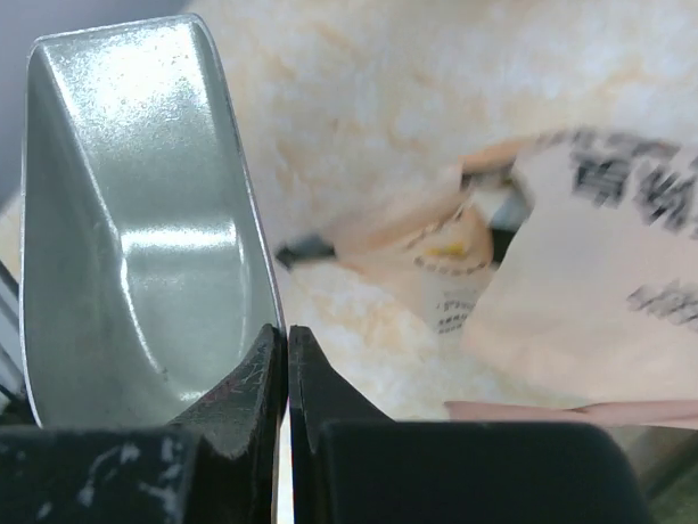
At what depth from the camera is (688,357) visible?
0.636ft

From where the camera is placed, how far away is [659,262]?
0.644 ft

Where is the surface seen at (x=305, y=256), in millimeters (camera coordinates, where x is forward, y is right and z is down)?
(415, -37, -4)

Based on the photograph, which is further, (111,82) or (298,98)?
(298,98)

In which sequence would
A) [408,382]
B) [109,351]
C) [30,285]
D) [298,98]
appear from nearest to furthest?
1. [30,285]
2. [109,351]
3. [408,382]
4. [298,98]

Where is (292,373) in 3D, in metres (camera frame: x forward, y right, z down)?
(0.103, -0.012, 0.023)

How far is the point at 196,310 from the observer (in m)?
0.169

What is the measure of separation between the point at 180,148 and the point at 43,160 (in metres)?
0.041

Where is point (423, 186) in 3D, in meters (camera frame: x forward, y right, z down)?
(0.413, 0.060, -0.062)

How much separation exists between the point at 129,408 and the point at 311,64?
14.69 inches

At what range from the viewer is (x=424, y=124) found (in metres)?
0.424

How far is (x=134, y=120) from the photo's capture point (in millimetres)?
149

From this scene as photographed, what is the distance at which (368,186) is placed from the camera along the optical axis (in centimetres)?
42.0

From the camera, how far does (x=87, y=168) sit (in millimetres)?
154

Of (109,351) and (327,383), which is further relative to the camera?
(109,351)

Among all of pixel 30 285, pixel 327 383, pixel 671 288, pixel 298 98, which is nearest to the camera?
pixel 327 383

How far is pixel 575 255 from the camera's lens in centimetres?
19.3

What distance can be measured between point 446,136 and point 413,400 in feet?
0.709

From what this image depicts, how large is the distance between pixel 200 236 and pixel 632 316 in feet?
0.532

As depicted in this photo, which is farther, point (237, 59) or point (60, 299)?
point (237, 59)

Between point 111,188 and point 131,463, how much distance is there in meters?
0.149

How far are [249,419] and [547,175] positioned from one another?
6.57 inches

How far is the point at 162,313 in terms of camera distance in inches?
6.68
